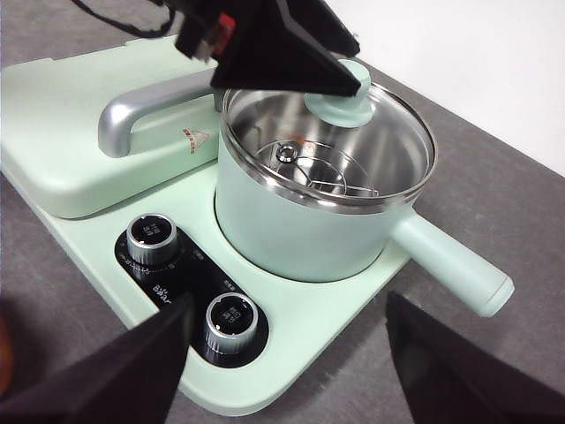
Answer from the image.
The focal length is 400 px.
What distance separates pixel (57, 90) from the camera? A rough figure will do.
Approximately 34 cm.

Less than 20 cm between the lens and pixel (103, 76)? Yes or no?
No.

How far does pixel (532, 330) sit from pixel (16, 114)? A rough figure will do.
Approximately 49 cm.

